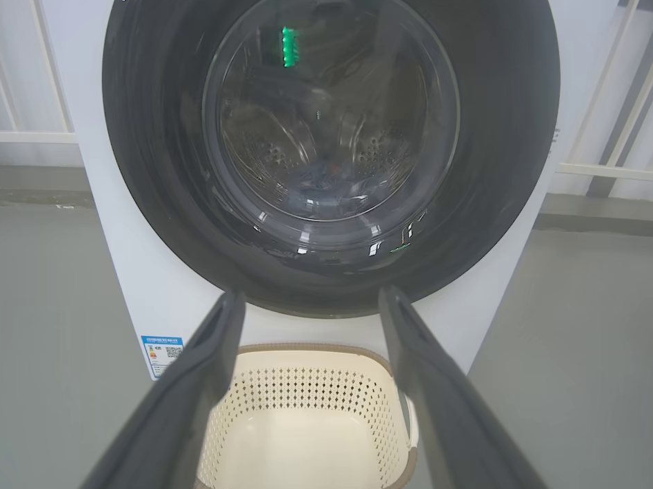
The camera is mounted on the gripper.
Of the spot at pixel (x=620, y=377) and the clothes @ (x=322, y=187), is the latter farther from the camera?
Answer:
no
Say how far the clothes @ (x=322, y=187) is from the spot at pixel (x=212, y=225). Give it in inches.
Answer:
5.9 in
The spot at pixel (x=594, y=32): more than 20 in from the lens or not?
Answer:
no
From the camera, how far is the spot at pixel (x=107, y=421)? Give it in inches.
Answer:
20.8 in
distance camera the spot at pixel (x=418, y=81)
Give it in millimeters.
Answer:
366 mm
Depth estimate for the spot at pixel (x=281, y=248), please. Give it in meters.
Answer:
0.444 m
